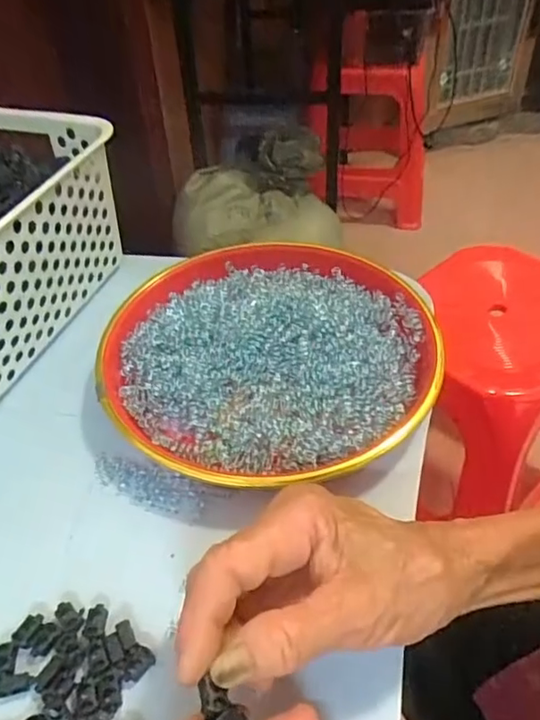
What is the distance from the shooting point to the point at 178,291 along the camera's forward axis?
0.410 m

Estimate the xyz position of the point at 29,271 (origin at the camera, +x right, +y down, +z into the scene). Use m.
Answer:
(-0.155, -0.057, 0.368)

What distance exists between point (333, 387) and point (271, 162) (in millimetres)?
1301

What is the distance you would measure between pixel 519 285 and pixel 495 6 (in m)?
1.494

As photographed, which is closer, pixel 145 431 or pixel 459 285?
pixel 145 431

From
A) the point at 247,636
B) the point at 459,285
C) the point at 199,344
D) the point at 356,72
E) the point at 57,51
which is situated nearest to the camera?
the point at 247,636

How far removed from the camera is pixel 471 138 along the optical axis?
237.4cm

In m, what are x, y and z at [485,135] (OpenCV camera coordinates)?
(0.911, -0.949, 2.414)

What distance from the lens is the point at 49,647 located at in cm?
26.6

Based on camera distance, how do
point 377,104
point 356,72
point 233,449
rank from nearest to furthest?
point 233,449
point 356,72
point 377,104

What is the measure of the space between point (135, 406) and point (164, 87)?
5.374 ft

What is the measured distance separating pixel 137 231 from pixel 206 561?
4.702ft

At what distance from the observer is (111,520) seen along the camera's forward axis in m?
0.318

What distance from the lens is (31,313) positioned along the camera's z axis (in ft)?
1.249

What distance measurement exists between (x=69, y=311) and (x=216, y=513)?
0.669 feet

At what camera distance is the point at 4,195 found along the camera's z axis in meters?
0.389

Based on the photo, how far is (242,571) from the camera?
0.221m

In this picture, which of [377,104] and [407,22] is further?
[377,104]

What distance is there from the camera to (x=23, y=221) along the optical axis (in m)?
0.352

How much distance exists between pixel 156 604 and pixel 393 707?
0.390ft

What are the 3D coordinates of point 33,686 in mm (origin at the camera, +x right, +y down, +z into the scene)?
(-105, 145, 254)

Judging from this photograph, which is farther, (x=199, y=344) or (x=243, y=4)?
(x=243, y=4)

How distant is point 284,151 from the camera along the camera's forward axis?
1.493 m
